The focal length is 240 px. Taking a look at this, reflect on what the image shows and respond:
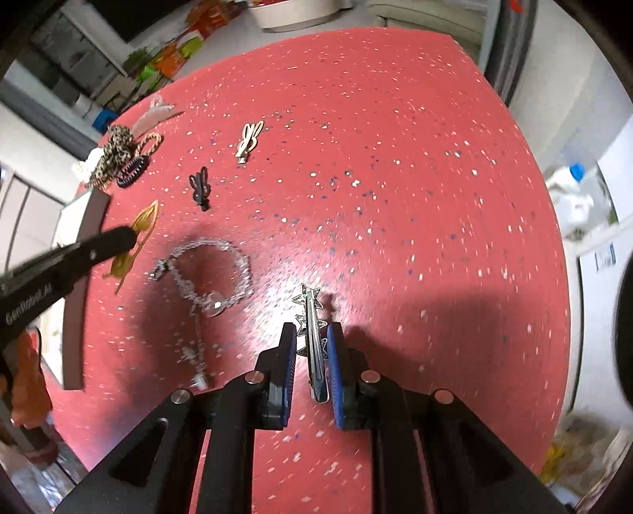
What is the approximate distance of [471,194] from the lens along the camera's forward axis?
0.471 feet

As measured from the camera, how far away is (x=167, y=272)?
18.9cm

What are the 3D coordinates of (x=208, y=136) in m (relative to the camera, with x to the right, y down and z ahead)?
(-0.114, -0.150, 0.226)

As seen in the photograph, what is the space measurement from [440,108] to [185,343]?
30.5cm

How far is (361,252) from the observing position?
154 millimetres

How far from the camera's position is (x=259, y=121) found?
0.692 feet

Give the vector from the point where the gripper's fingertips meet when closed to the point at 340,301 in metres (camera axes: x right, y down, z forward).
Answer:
(0.018, -0.017, 0.020)

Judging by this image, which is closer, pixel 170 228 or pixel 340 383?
pixel 340 383

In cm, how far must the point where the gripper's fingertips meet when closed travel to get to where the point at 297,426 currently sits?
6.7

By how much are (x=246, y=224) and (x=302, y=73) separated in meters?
0.211

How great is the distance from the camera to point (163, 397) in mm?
161

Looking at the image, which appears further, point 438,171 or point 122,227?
point 438,171

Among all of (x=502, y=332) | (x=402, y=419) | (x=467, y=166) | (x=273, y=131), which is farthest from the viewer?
(x=273, y=131)

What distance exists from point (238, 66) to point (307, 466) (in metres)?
0.487

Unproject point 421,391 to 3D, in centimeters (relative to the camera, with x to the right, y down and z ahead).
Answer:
(6.7, 7.4, 12.3)

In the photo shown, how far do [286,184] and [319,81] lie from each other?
0.149m

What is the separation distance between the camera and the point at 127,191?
247 millimetres

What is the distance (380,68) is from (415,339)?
11.08 inches

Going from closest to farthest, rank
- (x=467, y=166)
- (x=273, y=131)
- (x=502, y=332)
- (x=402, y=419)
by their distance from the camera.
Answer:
(x=402, y=419)
(x=502, y=332)
(x=467, y=166)
(x=273, y=131)

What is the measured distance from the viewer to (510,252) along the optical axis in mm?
127

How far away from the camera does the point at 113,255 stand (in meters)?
0.123

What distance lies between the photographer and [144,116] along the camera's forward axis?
0.255 meters

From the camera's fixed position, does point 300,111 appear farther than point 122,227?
Yes

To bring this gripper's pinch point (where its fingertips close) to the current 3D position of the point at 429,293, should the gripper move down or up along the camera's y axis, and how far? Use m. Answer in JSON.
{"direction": "up", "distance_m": 0.022}

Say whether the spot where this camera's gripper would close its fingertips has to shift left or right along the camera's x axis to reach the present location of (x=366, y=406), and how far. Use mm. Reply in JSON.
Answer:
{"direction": "right", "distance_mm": 17}

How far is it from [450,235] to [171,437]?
17.5 centimetres

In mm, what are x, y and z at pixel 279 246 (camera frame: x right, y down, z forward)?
(-21, -16, 168)
